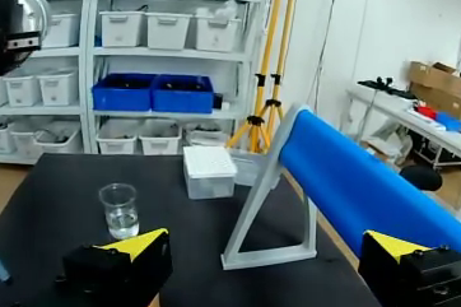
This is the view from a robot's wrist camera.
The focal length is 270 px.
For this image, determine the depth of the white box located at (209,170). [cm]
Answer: Close to 56.1 centimetres.
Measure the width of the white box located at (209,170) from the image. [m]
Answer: Something like 0.108 metres.
